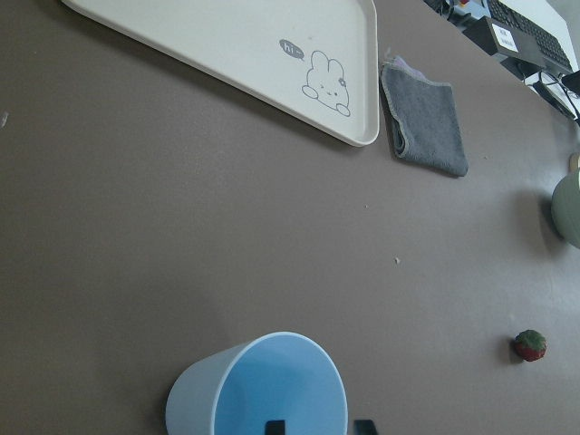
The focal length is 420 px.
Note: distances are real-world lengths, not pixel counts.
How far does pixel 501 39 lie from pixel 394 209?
614mm

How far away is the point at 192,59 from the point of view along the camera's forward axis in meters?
0.314

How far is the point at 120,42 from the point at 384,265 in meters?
0.280

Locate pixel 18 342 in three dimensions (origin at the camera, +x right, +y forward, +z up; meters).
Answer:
(-0.137, 0.211, -0.062)

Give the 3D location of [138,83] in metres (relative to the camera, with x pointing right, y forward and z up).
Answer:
(-0.106, 0.294, 0.095)

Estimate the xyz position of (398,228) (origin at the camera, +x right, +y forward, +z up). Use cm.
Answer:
(10.6, 41.4, -0.9)

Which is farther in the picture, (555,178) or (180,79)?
(555,178)

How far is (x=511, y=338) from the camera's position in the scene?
0.476 m

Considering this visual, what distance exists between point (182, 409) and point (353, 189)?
9.74 inches

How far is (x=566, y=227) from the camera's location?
0.607 metres

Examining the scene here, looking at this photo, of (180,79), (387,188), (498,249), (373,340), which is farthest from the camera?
(498,249)

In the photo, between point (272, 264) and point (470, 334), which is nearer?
point (272, 264)

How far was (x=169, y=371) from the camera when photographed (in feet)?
0.820

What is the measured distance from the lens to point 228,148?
0.323 m

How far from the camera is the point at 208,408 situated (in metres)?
0.177

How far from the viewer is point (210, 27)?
34.6 cm

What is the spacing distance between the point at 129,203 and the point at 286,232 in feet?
0.396

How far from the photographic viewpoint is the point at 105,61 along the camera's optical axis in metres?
0.284

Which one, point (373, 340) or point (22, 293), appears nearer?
point (22, 293)

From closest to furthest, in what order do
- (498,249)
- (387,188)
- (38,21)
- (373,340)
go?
1. (38,21)
2. (373,340)
3. (387,188)
4. (498,249)

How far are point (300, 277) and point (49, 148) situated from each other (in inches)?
7.49

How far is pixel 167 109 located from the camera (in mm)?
301

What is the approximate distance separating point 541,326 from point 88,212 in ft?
1.738
